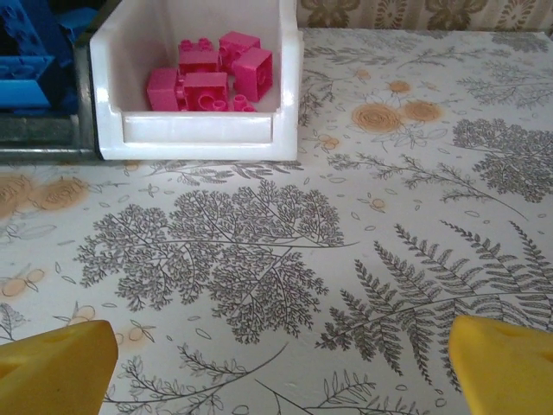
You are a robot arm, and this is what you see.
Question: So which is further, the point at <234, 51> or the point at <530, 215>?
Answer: point at <234, 51>

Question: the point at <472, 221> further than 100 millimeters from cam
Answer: yes

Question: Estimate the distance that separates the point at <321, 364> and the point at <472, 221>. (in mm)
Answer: 130

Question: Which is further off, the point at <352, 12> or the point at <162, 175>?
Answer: point at <352, 12>

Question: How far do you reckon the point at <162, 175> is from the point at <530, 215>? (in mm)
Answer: 244

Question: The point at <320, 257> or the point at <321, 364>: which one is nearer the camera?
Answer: point at <321, 364>

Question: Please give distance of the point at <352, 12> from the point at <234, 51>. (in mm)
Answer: 184

